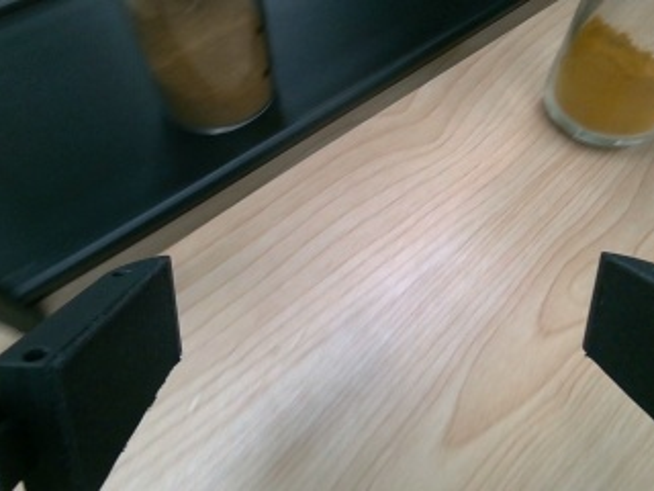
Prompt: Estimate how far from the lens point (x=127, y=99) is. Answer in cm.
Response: 22.5

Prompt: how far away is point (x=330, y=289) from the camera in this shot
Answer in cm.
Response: 18.2

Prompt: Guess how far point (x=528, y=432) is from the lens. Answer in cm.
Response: 15.4

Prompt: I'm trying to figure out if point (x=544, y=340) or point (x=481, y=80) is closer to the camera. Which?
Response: point (x=544, y=340)

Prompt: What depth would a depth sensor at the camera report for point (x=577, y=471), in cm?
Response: 14.8

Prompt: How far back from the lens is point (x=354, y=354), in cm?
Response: 16.8

